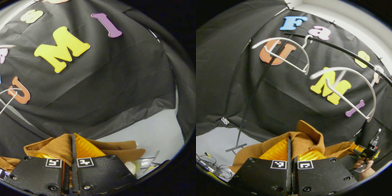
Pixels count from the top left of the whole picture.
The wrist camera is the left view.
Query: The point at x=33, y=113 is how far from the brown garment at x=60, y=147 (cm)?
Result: 90.1
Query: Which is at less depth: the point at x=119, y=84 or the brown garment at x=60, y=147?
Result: brown garment at x=60, y=147
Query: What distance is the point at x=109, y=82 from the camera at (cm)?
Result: 72.0
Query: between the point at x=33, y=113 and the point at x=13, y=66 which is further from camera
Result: point at x=33, y=113
